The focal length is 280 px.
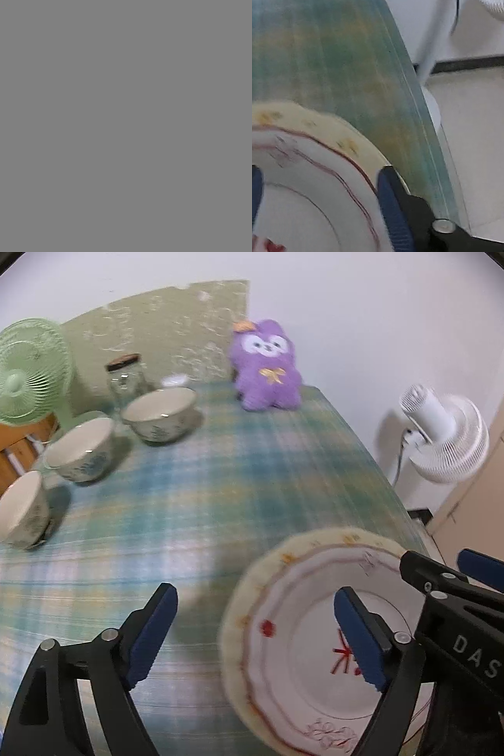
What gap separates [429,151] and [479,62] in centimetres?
108.0

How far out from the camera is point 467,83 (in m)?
1.190

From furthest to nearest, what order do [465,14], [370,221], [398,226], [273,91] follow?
[465,14] → [273,91] → [370,221] → [398,226]

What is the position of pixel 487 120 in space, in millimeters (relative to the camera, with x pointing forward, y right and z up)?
(1128, 474, 14)

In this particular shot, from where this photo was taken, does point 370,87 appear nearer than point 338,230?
No

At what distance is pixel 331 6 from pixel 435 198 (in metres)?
0.235

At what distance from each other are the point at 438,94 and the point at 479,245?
43.40 inches

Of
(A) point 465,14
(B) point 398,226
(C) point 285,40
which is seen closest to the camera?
(B) point 398,226

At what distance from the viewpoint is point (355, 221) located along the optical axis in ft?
0.546

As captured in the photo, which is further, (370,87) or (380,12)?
(380,12)

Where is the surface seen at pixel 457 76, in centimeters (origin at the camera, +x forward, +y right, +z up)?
(120.1, 36.0, 20.9)

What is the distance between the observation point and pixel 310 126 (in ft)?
0.616

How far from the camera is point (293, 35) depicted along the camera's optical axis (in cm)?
27.4

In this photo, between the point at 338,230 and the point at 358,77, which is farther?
the point at 358,77

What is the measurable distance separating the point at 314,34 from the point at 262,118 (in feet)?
0.429

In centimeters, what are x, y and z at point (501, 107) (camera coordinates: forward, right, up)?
(116.4, 56.0, 7.1)

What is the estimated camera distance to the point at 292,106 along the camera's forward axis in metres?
0.194

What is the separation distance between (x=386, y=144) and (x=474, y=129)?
956mm

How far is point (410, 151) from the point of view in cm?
23.5

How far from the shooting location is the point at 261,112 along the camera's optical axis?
187 millimetres

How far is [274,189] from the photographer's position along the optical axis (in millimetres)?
180

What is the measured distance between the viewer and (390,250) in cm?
15.2

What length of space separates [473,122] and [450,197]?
0.959m
